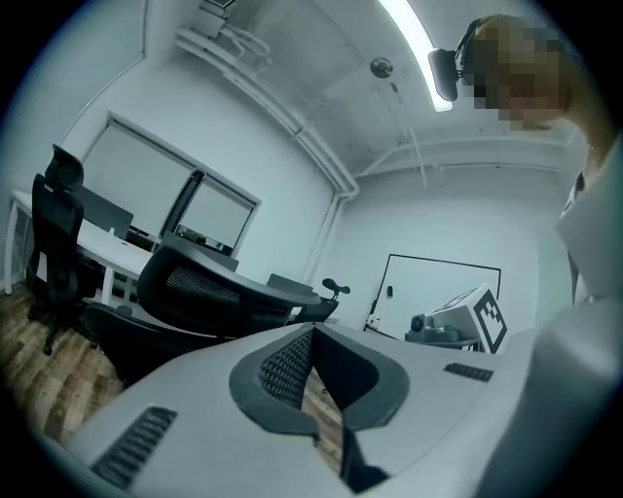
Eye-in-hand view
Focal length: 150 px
Can you tell if the spot at (x=347, y=207) is closer to the camera than the spot at (x=409, y=162)?
Options: Yes | No
No
distance from camera to the spot at (x=373, y=268)?
Options: 193 cm | 105 cm | 357 cm | 57 cm
193 cm
Figure out whether the spot at (x=405, y=173) or the spot at (x=278, y=140) is nearer the camera.
Options: the spot at (x=405, y=173) | the spot at (x=278, y=140)
the spot at (x=278, y=140)
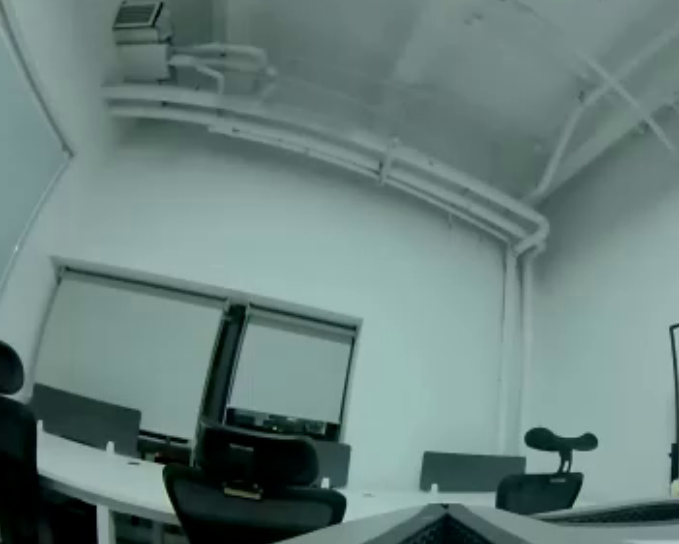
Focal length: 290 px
distance from camera to the spot at (x=451, y=362)?
Options: 100 cm | 175 cm
175 cm
Figure out whether the spot at (x=387, y=142) or the spot at (x=463, y=167) is nearer the camera.
Options: the spot at (x=463, y=167) | the spot at (x=387, y=142)
the spot at (x=387, y=142)
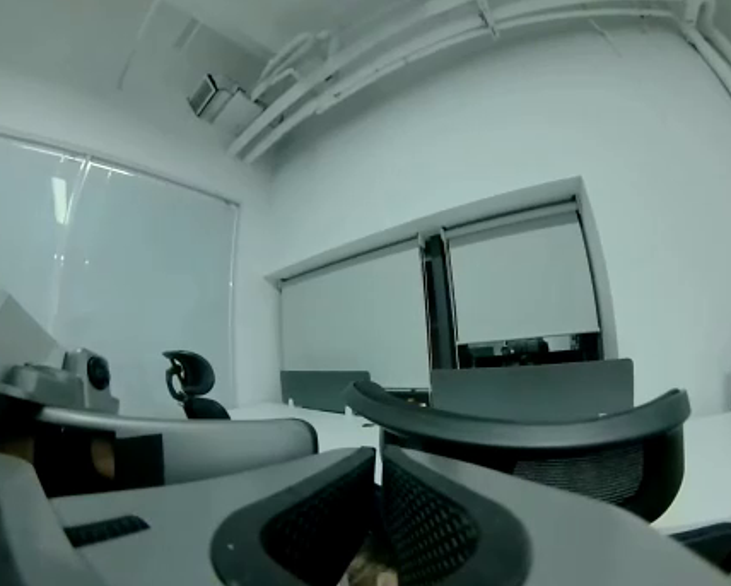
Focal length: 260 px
distance from camera to the spot at (x=284, y=270)?
Options: 195 cm | 40 cm | 115 cm | 68 cm
195 cm
Figure out whether the spot at (x=272, y=154) or the spot at (x=518, y=287) is nearer the camera.
Options: the spot at (x=518, y=287) | the spot at (x=272, y=154)
the spot at (x=518, y=287)
